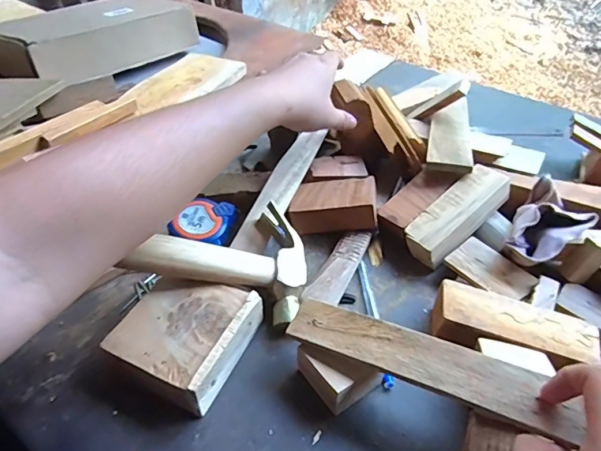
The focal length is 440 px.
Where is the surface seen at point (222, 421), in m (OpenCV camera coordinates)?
(-0.060, 0.150, 0.337)

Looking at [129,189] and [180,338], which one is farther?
[180,338]

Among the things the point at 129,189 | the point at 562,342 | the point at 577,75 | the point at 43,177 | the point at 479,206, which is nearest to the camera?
the point at 43,177

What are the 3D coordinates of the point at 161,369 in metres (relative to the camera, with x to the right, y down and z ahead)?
(-0.103, 0.107, 0.327)

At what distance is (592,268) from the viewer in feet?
1.310

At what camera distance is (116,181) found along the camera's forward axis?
26.7cm

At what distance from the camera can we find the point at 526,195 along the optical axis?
462 millimetres

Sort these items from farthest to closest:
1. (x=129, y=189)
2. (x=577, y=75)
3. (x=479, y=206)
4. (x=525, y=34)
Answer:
(x=525, y=34) > (x=577, y=75) > (x=479, y=206) > (x=129, y=189)

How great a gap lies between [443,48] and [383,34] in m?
0.351

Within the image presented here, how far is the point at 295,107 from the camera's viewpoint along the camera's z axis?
15.51 inches

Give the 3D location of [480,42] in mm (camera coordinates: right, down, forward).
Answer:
(958, -976, 2342)

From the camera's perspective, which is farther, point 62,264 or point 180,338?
point 180,338

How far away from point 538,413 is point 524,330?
89 millimetres

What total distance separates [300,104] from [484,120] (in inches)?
15.77

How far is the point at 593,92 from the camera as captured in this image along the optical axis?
2.117 m

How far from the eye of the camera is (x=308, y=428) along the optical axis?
0.334 metres

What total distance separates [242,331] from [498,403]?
0.194 metres

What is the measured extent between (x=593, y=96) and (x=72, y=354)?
96.39 inches

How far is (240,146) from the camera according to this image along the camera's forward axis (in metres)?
0.368

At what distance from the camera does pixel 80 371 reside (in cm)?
36.6

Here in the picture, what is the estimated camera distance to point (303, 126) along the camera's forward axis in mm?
432

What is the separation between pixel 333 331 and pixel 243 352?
0.291ft

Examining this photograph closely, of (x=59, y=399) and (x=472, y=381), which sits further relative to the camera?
(x=59, y=399)
